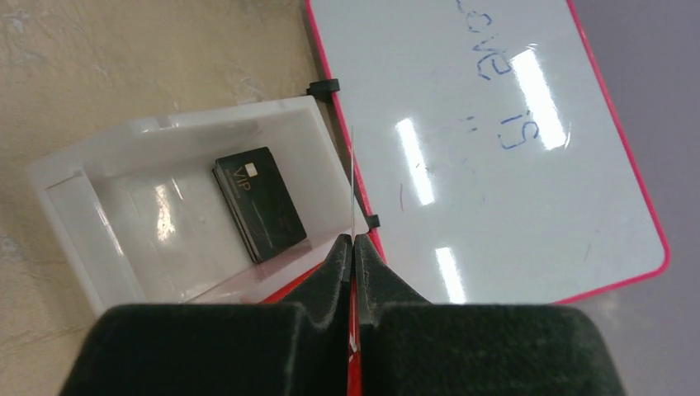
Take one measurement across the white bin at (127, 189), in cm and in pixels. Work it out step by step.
Actual size ≈ 18.1 cm
Opposite edges: (70, 262), (334, 152)
Size in pixels = √((334 - 70)² + (262 - 152)²) = 286 px
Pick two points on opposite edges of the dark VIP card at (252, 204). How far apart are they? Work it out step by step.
Actual size ≈ 5.3 cm
Opposite edges: (232, 213), (286, 190)
Size in pixels = √((286 - 232)² + (213 - 190)²) = 59 px
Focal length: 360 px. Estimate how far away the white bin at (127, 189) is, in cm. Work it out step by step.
Depth = focal length × actual size / size in pixels = 360 × 18.1 / 286 = 22.8 cm
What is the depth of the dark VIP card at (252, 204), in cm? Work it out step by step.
Depth = focal length × actual size / size in pixels = 360 × 5.3 / 59 = 32.3 cm
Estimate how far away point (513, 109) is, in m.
0.39
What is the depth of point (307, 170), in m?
0.30
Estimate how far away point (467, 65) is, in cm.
39.7
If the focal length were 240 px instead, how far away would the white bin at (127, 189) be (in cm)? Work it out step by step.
Depth = focal length × actual size / size in pixels = 240 × 18.1 / 286 = 15.2 cm
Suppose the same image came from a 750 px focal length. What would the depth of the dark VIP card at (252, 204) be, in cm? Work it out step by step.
Depth = focal length × actual size / size in pixels = 750 × 5.3 / 59 = 67.4 cm
